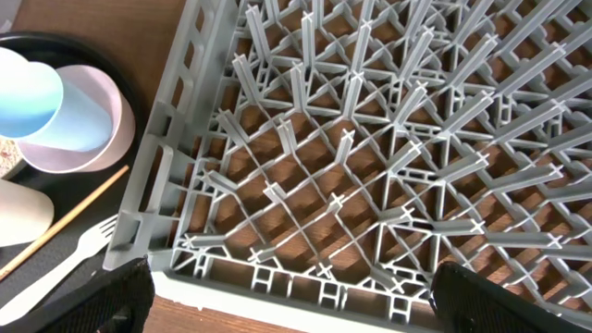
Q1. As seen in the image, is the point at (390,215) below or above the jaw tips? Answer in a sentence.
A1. In the image, the point at (390,215) is above the jaw tips.

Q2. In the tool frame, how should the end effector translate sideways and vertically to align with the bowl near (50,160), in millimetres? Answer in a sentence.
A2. It's 269 millimetres left and 59 millimetres down.

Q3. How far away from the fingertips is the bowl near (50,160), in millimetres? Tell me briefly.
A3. 357 millimetres, roughly.

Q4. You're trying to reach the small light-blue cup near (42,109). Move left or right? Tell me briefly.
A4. Left, as far as I can tell.

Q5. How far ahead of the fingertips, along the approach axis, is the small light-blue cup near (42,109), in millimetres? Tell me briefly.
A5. Roughly 251 millimetres ahead of the tips.

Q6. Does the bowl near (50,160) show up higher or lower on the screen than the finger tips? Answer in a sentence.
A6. In the image, the bowl near (50,160) appears higher than the finger tips.

